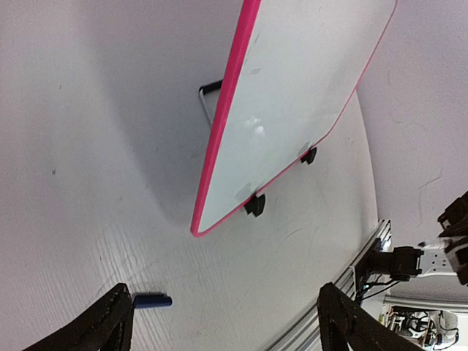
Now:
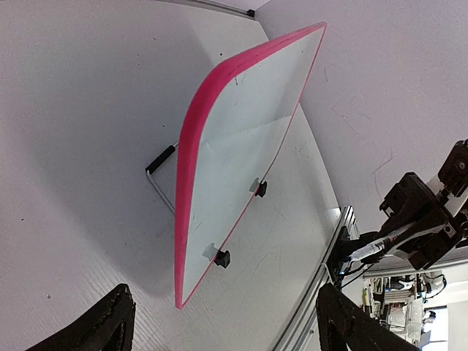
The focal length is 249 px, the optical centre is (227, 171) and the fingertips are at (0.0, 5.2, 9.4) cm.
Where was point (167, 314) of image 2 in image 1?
[175, 245]
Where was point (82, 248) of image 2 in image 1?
[110, 135]
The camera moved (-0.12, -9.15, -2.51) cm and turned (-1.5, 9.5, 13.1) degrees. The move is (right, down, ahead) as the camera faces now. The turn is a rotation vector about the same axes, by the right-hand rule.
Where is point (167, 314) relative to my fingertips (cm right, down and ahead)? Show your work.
In image 1: (175, 245)
Lens distortion: too large to triangulate
Depth by eye ~ 27.3 cm
Right of the camera ~ -7.7 cm
Down from the camera ~ 18.1 cm
From the fingertips = (right, down, depth) - fingertips = (-7.7, 18.1, 27.3) - (0.0, 5.2, 9.4) = (-7.7, 12.9, 17.9) cm
Between the fingers? no
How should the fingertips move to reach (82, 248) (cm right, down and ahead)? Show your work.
In image 1: (110, 135)
Lens distortion: too large to triangulate
Depth by eye ~ 22.6 cm
Right of the camera ~ -15.5 cm
Down from the camera ~ 8.2 cm
From the fingertips = (right, down, depth) - fingertips = (-15.5, 8.2, 22.6) - (0.0, 5.2, 9.4) = (-15.5, 3.0, 13.2) cm
Between the fingers? no
